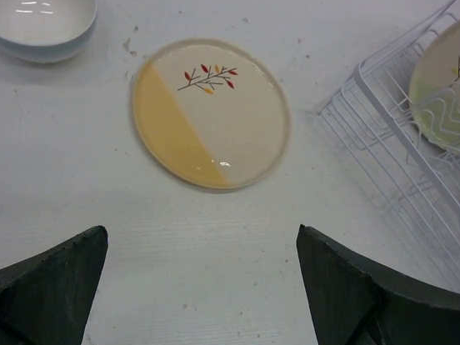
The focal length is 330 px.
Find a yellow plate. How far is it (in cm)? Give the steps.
Location: (212, 113)
Edges: (153, 56), (268, 171)
Apparent span = √((268 − 153)² + (171 − 56)²) = 163 px
Physical span ≈ 20.5 cm
Distance = focal length × physical span ÷ apparent span = 330 × 20.5 ÷ 163 = 41.5 cm
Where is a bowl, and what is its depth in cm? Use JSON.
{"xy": [40, 26], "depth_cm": 37.4}
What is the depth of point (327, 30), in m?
0.521
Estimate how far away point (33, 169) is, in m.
0.336
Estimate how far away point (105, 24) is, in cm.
40.4
